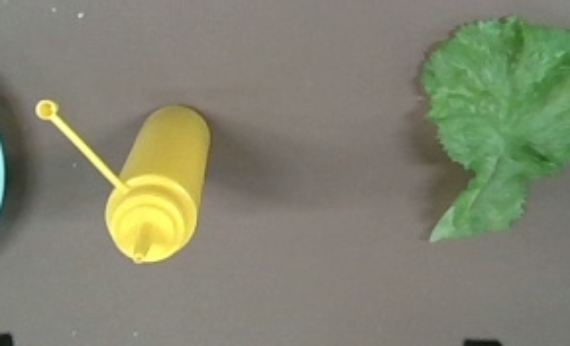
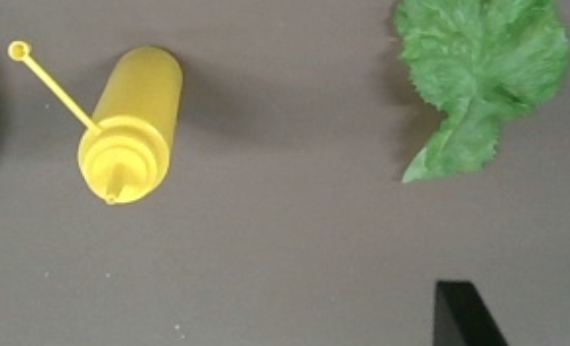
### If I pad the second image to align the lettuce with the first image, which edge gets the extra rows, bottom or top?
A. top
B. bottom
A

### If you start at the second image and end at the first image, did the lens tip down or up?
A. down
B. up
B

